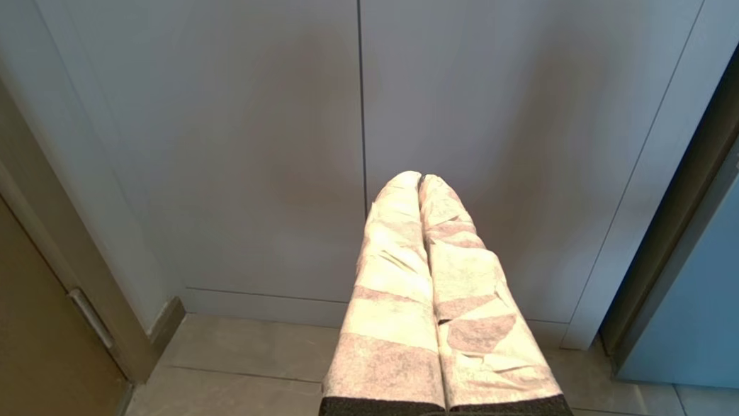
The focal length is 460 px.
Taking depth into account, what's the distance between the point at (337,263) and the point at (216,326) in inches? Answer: They're about 16.0 inches apart.
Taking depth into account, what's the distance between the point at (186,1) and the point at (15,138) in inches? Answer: They're about 12.3 inches apart.
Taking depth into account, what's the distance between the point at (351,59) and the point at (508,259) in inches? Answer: They're about 20.0 inches apart.
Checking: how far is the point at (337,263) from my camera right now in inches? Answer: Roughly 40.7 inches.
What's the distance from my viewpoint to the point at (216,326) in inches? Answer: The point at (216,326) sits about 47.3 inches away.
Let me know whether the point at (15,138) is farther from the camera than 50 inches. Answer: Nope
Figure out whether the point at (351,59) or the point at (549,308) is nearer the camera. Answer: The point at (351,59), it seems.
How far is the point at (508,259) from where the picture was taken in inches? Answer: I'd say 37.4 inches.
